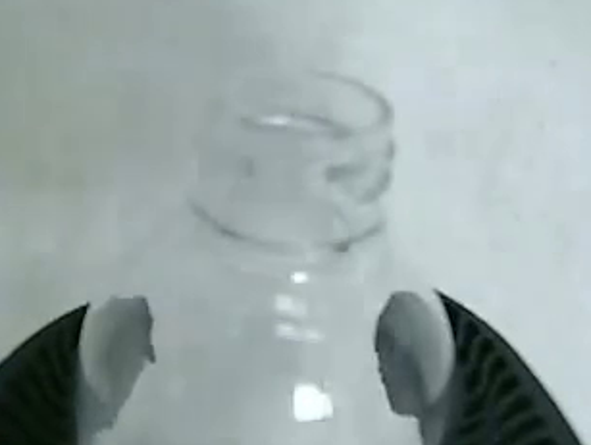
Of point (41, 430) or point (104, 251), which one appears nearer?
point (41, 430)

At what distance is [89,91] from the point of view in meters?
0.136

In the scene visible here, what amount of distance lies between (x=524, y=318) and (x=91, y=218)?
0.077m

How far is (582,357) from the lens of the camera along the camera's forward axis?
15.5cm

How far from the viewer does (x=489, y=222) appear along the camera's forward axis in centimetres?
14.4

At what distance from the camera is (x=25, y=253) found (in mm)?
149

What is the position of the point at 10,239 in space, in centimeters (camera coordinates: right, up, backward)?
(-4.9, -0.3, -14.8)

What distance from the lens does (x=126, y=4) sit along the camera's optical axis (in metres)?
0.130

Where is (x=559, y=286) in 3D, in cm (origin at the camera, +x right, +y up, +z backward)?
(4.5, -1.1, -14.9)

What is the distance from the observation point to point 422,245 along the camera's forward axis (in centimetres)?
14.6

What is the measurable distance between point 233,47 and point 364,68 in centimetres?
2.0

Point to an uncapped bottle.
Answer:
(291, 172)

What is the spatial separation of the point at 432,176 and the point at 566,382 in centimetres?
4.8

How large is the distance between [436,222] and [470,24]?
33mm

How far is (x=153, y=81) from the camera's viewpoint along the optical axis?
13.5 cm

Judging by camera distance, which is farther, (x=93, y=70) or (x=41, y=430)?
(x=93, y=70)

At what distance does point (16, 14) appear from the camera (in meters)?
0.131
